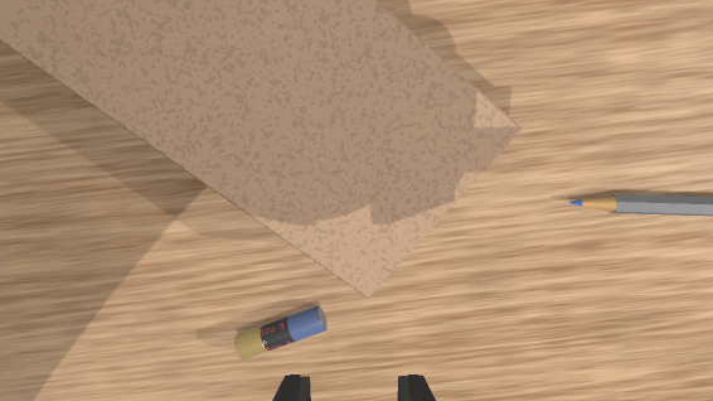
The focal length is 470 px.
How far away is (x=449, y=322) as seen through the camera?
10.69 inches

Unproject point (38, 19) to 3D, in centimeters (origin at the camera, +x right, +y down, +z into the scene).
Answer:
(-11.6, -6.6, 17.0)

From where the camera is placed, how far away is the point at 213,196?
0.243 m

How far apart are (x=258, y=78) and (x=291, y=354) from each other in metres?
0.168

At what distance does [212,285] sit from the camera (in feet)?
0.852

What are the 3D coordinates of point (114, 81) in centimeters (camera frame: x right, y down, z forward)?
(-9.2, -4.5, 17.7)

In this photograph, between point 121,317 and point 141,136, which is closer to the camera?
point 141,136

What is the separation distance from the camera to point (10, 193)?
240mm

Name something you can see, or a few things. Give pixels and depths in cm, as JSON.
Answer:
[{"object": "box", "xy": [262, 93], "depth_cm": 18.0}, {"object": "pencil", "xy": [669, 204], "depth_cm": 24.1}, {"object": "battery", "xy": [280, 333], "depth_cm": 25.5}]

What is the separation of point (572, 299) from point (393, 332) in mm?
103

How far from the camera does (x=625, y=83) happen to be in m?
0.231

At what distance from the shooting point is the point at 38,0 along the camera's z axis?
168mm

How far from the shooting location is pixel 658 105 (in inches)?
9.24

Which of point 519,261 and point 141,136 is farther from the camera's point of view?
point 519,261

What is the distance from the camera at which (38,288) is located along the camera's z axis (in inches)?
10.13

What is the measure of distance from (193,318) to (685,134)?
279 millimetres

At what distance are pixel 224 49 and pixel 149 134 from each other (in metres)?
0.045
